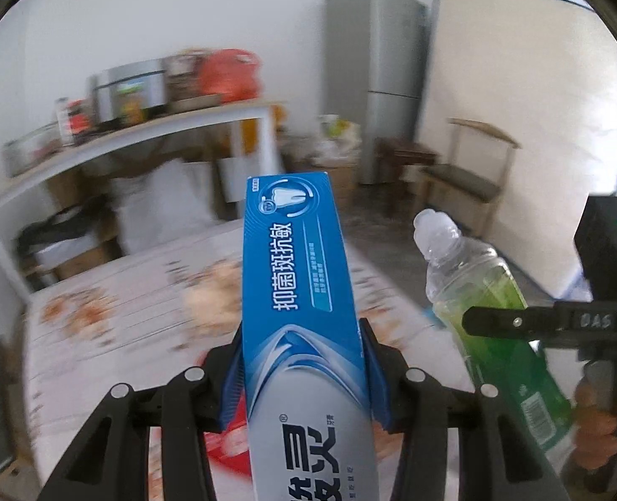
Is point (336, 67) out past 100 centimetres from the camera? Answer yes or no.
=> yes
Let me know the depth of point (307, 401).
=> 8.0 centimetres
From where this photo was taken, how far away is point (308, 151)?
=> 156.3 centimetres
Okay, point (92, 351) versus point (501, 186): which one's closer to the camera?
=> point (92, 351)
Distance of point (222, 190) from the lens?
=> 153.9 centimetres
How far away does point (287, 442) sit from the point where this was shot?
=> 7.0 centimetres
